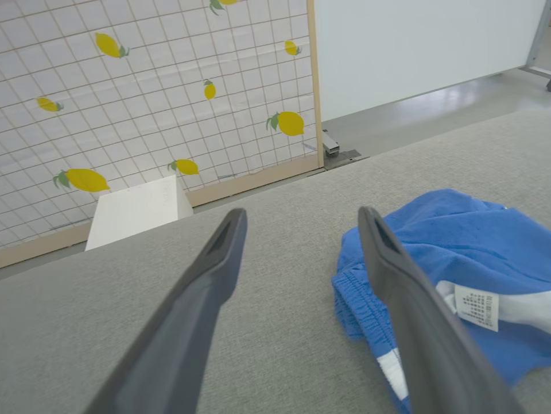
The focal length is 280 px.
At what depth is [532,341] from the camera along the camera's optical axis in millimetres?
175

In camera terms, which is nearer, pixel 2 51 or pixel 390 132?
pixel 2 51

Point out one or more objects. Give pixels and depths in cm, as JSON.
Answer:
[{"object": "garment", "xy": [498, 246], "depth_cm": 19.7}, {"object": "white wheeled panel", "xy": [423, 46], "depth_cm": 101.2}]

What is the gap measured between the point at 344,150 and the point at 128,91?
0.736 metres

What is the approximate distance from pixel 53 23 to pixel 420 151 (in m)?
0.749

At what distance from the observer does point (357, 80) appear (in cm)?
101.9

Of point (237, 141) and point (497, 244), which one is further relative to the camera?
point (237, 141)

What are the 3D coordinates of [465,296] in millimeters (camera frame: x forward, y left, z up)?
(185, -129, -61)

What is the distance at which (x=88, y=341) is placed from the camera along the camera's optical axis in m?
0.265

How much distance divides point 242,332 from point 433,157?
348mm

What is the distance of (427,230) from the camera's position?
0.215 metres

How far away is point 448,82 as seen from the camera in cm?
115.3

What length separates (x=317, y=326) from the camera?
0.238 meters

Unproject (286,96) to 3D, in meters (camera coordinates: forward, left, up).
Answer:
(0.807, -0.028, 0.320)

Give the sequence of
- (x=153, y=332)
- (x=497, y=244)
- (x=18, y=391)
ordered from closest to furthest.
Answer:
1. (x=153, y=332)
2. (x=497, y=244)
3. (x=18, y=391)

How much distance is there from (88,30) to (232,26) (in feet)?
1.009

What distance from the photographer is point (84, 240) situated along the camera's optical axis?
908 mm

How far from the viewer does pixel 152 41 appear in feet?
2.080
